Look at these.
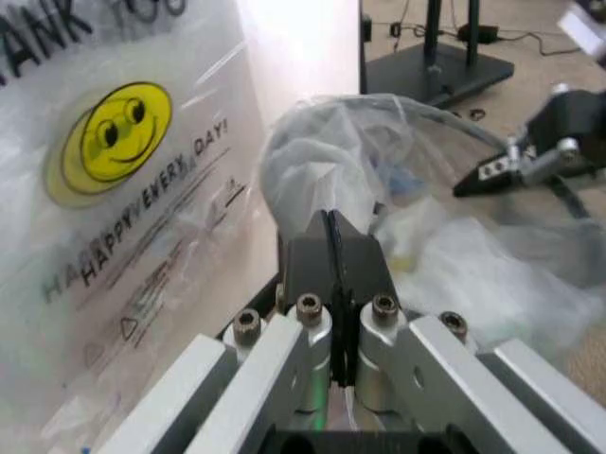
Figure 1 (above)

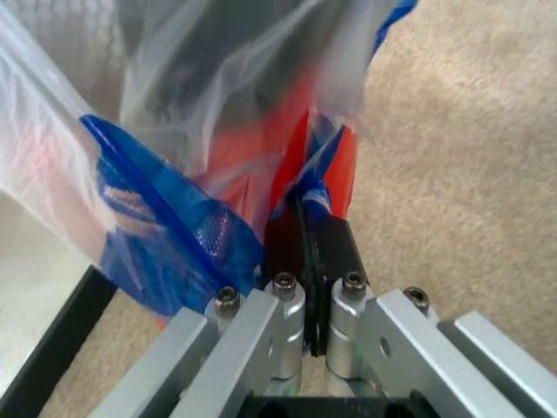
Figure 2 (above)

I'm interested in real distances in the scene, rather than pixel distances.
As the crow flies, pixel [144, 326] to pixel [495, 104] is five hundred twenty-four millimetres.
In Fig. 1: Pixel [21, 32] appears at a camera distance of two hundred thirty-five millimetres.
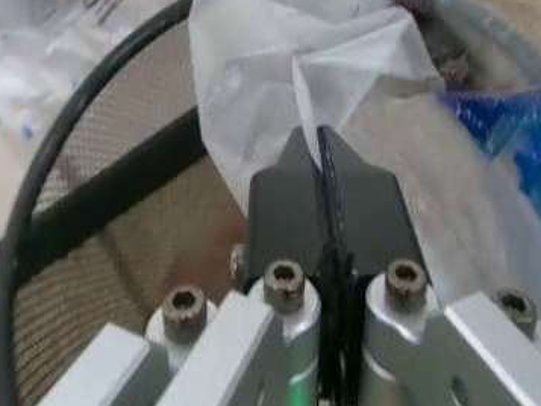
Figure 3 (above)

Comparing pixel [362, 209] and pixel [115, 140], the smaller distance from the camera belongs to pixel [362, 209].
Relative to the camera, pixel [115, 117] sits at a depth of four hundred eighty-eight millimetres.
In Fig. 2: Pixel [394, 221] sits three hundred thirty-four millimetres from the camera.
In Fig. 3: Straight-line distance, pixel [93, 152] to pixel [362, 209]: four hundred forty-one millimetres.
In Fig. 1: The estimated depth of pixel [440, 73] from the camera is one thousand one hundred fifty-eight millimetres.
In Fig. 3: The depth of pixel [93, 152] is four hundred ninety-eight millimetres.
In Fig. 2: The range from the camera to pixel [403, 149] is three hundred eighty-four millimetres.
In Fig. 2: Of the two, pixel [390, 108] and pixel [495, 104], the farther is pixel [390, 108].
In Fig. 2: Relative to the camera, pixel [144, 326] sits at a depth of three hundred ninety-five millimetres.
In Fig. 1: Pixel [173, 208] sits three hundred sixty-eight millimetres from the camera.
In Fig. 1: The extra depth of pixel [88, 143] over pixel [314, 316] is one hundred ninety-two millimetres.
